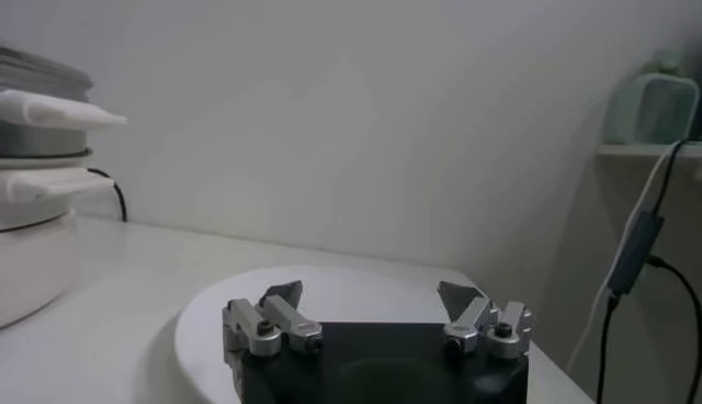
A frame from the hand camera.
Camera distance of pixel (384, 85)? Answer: Its depth is about 25.1 in.
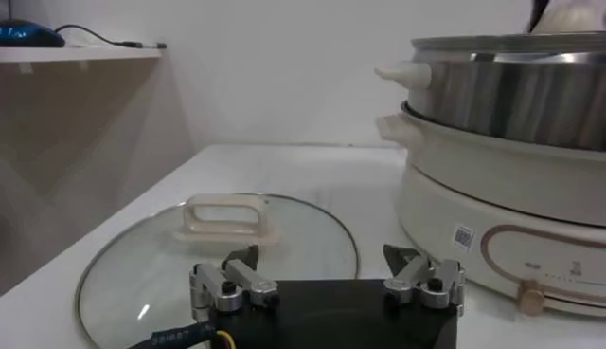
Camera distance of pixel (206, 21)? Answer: Its depth is about 25.5 in.
